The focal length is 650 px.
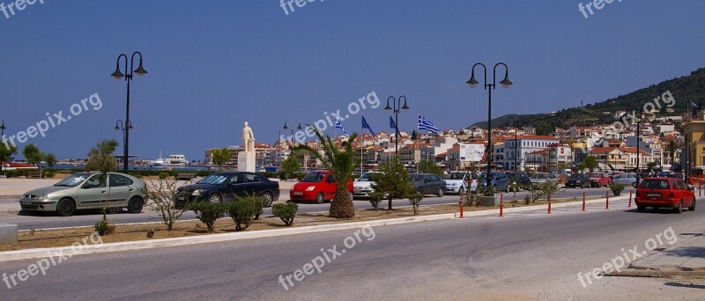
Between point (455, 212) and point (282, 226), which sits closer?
point (282, 226)

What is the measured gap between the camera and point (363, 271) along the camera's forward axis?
35.0 ft

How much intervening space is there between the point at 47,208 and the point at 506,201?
65.8 feet

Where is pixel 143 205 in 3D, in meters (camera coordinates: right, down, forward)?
(-7.03, 1.85, 21.77)

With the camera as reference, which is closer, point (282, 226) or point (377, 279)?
point (377, 279)

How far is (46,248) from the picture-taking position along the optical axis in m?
11.8

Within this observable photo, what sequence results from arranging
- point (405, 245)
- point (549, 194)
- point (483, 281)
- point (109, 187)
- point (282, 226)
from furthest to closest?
point (549, 194) > point (109, 187) > point (282, 226) > point (405, 245) > point (483, 281)

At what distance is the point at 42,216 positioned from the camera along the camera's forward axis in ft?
65.7

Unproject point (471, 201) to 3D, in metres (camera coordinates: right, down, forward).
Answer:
(4.91, 2.10, 26.84)

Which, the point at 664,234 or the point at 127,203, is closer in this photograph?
the point at 664,234

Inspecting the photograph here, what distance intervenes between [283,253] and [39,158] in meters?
67.5

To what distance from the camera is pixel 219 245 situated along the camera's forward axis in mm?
13750

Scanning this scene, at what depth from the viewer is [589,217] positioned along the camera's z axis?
2302 centimetres

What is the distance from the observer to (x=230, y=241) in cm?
1438

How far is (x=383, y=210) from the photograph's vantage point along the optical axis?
23.6 metres

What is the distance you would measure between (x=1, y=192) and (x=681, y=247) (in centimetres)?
2833

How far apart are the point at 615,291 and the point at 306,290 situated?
4391 millimetres

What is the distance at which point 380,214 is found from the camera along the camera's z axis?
71.8 ft

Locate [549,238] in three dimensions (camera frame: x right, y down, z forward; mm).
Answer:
(4873, 2191, 16031)

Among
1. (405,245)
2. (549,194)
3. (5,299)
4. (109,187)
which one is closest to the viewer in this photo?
(5,299)

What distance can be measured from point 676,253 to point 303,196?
17.0 meters

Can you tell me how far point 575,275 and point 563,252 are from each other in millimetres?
3120

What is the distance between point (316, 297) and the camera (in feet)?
28.1
